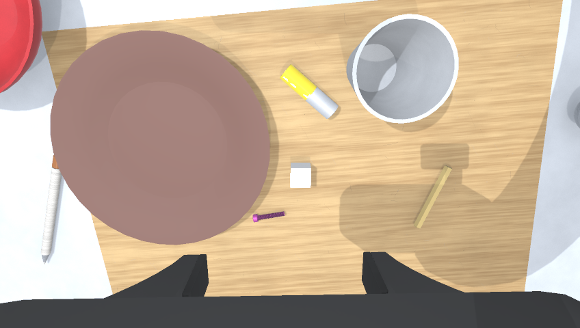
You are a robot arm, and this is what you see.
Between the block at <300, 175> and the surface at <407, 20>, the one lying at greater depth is the block at <300, 175>.
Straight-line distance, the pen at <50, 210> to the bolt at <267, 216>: 250 mm.
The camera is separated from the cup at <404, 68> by 329 mm.
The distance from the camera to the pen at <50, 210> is 395 mm.
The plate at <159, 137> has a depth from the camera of 374 mm.
